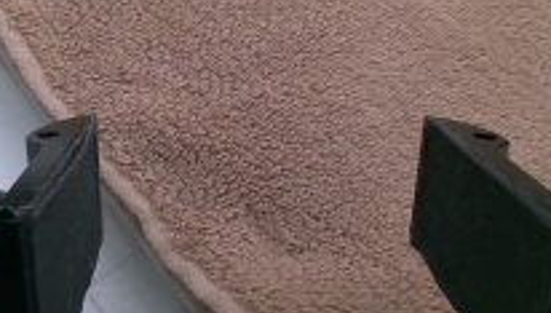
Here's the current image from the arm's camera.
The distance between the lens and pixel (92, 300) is 14 cm.
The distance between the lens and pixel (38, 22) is 16 cm.
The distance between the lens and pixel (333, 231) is 14 cm.
